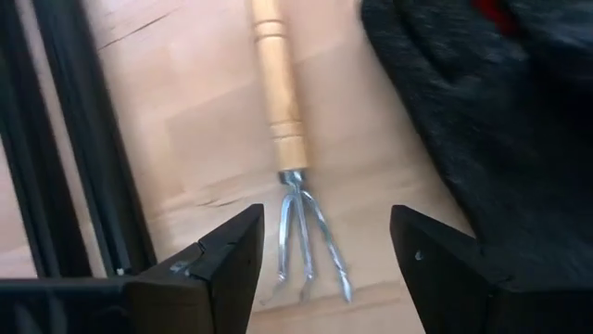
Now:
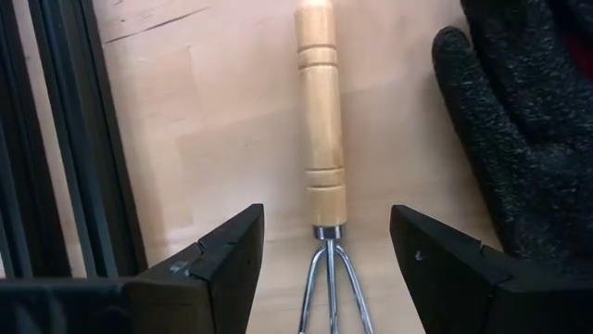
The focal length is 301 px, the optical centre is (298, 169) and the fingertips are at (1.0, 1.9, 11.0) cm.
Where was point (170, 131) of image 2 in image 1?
[159, 114]
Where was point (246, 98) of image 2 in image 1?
[218, 77]
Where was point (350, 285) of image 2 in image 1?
[318, 224]
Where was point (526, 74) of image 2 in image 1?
[433, 20]
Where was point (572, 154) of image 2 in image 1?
[480, 81]
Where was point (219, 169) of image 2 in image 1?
[202, 141]
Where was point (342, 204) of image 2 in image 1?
[303, 152]
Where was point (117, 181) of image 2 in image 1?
[118, 162]
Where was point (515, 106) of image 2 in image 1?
[430, 48]
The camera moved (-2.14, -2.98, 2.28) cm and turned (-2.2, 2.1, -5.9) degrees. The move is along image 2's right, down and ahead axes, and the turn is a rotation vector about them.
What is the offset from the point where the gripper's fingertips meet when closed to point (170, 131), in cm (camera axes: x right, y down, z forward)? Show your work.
Match in image 1: (159, 114)
Lens distortion: small
Without the rotation = (159, 114) rotated by (2.2, -2.1, 5.9) degrees = (151, 86)
Shift in y = 86 - 131 = -45 px
Pixels from centre = 86 - 169 = -83 px
Depth = (focal length * move down - pixels from centre * move ahead) / shift = (301 * (-2.98) - (-83) * 2.28) / (-45) = (-896.98 - (-189.24)) / (-45) = -707.74 / (-45) = 15.7 cm
Right of the camera = (x - centre x) * depth / focal length = (170 - 298) * 15.7 / 301 = -6.7 cm
Down from the camera = (y - centre y) * depth / focal length = (131 - 169) * 15.7 / 301 = -2.0 cm
From the fingertips = (right, down, depth) - fingertips = (-6.7, -2.0, 15.7) - (1.0, 1.9, 11.0) = (-7.7, -3.9, 4.7) cm
Between the fingers? no
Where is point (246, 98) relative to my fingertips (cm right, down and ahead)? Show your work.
Match in image 1: (218, 77)
Lens distortion: small
Without the rotation = (218, 77) rotated by (2.2, -2.1, 5.9) degrees = (216, 55)
Shift in y = 55 - 98 = -43 px
Pixels from centre = 55 - 169 = -114 px
Depth = (focal length * move down - pixels from centre * move ahead) / shift = (301 * (-2.98) - (-114) * 2.28) / (-43) = (-896.98 - (-259.92)) / (-43) = -637.06 / (-43) = 14.8 cm
Right of the camera = (x - centre x) * depth / focal length = (246 - 298) * 14.8 / 301 = -2.6 cm
Down from the camera = (y - centre y) * depth / focal length = (98 - 169) * 14.8 / 301 = -3.5 cm
From the fingertips = (right, down, depth) - fingertips = (-2.6, -3.5, 14.8) - (1.0, 1.9, 11.0) = (-3.6, -5.4, 3.8) cm
Between the fingers? no
